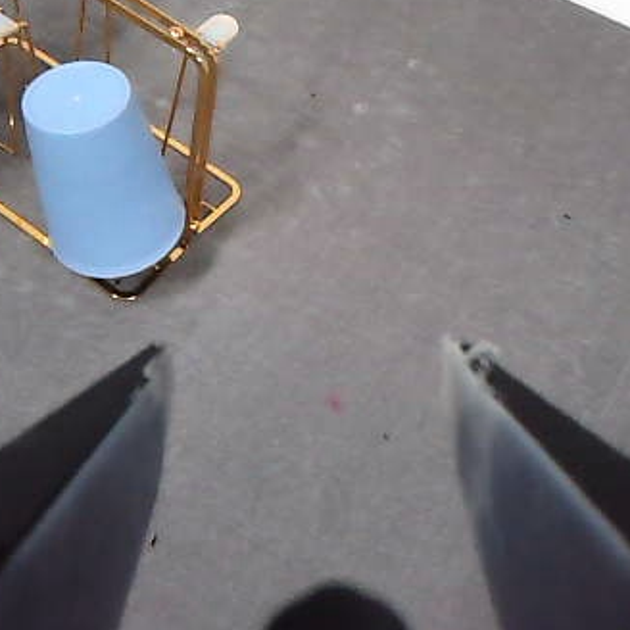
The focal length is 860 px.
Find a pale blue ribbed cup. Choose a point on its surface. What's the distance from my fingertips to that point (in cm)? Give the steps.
Where the fingertips would meet: at (323, 365), depth ≈ 13.4 cm
Pale blue ribbed cup: at (114, 210), depth ≈ 46.3 cm
Ahead = object depth - fingertip depth = 46.3 - 13.4 = 32.9 cm
Right of the fingertips ≈ -11.2 cm
Down from the fingertips ≈ -2.0 cm
Straight-line distance = √(ahead² + right² + down²) = √(32.9² + (-11.2)² + (-2.0)²) = 34.8 cm
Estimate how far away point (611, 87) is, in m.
0.782
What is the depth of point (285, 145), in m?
0.653
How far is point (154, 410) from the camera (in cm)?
11.3
